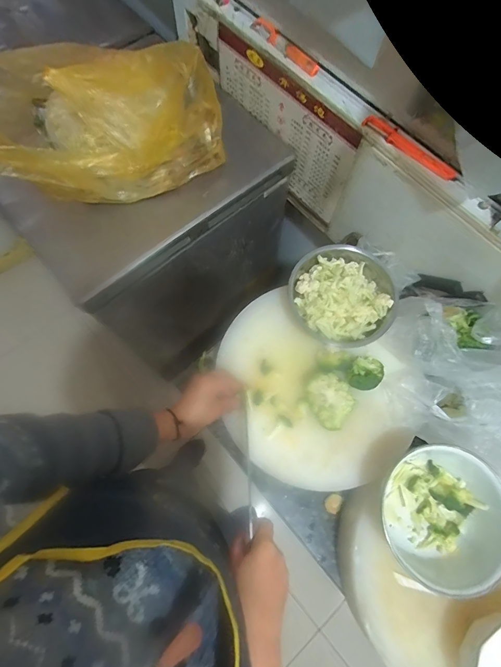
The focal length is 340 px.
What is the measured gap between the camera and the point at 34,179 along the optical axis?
0.58 meters

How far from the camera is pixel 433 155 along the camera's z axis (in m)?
0.62

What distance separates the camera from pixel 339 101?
66.4 cm

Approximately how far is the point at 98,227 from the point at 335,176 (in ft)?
1.75

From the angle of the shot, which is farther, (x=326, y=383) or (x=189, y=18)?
(x=189, y=18)

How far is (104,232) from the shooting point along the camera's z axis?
2.509 feet

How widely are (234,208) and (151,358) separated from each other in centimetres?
57.1

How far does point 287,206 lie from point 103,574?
0.94 metres

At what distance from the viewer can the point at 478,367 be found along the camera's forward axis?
55.9 centimetres

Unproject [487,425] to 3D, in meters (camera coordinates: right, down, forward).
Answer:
(0.372, 0.144, 0.540)

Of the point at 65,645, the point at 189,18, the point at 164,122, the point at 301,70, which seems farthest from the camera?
the point at 189,18

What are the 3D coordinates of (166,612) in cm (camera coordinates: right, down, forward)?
(-5.7, 19.1, 23.6)

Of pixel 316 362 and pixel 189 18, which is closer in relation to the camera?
pixel 316 362

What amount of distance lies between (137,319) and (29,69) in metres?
0.49

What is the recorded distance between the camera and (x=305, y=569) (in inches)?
50.84

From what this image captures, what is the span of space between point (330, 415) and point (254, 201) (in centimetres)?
53.5

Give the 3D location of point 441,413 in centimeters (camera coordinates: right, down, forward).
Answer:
(32.3, 13.6, 58.2)

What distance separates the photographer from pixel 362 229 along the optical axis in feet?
2.64

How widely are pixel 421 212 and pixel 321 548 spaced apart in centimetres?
64.3

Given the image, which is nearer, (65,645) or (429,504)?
(65,645)

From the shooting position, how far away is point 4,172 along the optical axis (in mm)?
556

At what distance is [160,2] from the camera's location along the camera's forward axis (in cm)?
141.7

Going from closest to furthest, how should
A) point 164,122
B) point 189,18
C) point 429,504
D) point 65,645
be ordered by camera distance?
point 65,645
point 429,504
point 164,122
point 189,18
